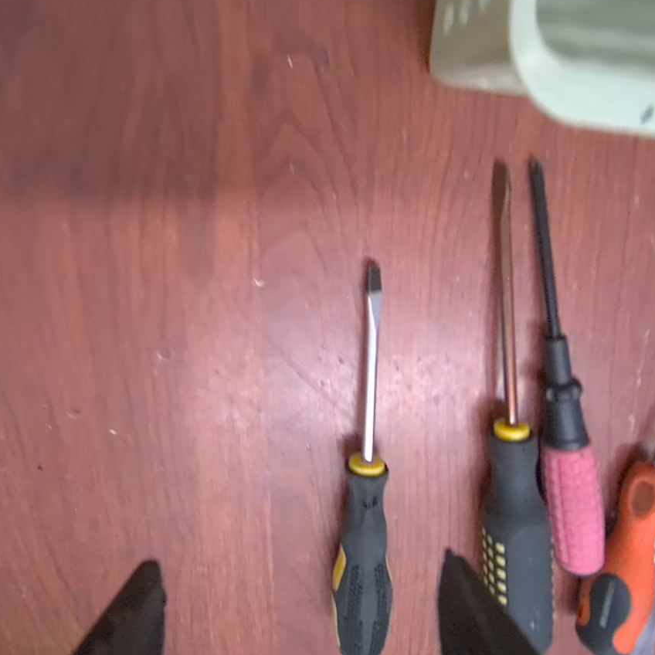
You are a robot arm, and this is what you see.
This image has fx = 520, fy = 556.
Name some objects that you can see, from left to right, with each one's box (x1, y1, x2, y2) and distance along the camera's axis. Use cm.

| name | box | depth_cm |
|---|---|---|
| wooden handled screwdriver | [482, 162, 554, 653] | 21.1 |
| pink handled screwdriver | [530, 159, 605, 575] | 21.1 |

